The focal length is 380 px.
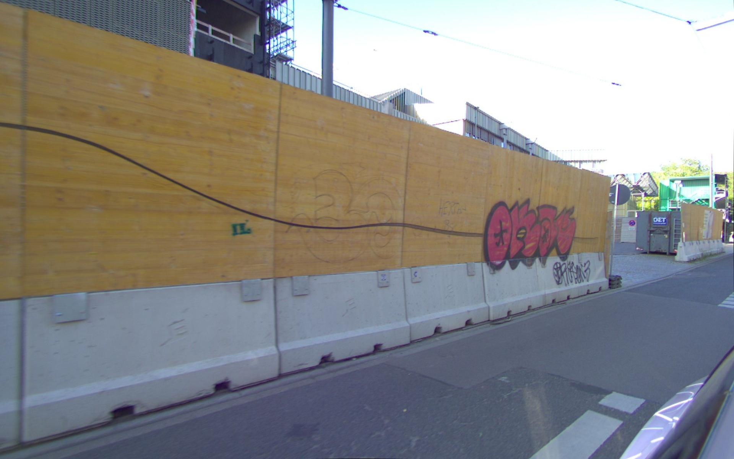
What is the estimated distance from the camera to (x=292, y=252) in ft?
13.9

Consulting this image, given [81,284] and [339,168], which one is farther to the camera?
[339,168]

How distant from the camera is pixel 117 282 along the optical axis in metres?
3.16

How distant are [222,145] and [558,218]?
7521 mm

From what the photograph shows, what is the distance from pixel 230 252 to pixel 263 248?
14.1 inches

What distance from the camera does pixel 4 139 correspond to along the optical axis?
2709 millimetres

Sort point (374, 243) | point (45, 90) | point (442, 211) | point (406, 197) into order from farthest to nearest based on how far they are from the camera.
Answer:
point (442, 211) > point (406, 197) > point (374, 243) > point (45, 90)

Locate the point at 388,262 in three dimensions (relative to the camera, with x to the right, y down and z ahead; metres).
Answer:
(0.37, 0.50, 5.21)

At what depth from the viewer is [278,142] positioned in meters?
4.06

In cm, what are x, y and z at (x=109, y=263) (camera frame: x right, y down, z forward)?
(-208, 30, 313)

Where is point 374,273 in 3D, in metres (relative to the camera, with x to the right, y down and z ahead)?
(0.17, 0.62, 5.01)

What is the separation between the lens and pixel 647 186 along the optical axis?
59.2 meters

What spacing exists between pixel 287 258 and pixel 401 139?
87.9 inches

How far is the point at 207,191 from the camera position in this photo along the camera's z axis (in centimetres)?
362

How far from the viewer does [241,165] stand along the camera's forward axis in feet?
12.5

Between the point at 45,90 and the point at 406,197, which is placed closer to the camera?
the point at 45,90

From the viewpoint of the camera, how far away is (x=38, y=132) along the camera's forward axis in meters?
2.82

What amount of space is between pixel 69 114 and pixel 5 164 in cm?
54

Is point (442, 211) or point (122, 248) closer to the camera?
point (122, 248)

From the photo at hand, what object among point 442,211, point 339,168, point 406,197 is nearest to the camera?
point 339,168

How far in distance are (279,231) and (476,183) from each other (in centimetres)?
367

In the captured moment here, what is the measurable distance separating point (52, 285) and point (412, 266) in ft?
13.3

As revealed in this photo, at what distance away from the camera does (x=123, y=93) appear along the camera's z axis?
3.15 metres
